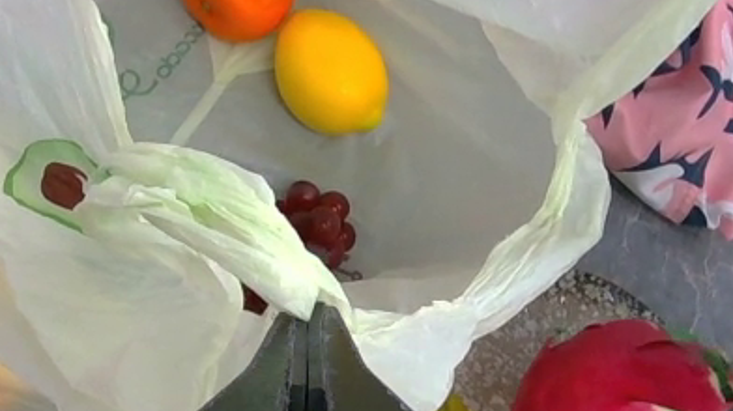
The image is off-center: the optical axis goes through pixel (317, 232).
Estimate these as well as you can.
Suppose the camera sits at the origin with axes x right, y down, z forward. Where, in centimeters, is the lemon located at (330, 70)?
(0.8, -10.0, 45.4)
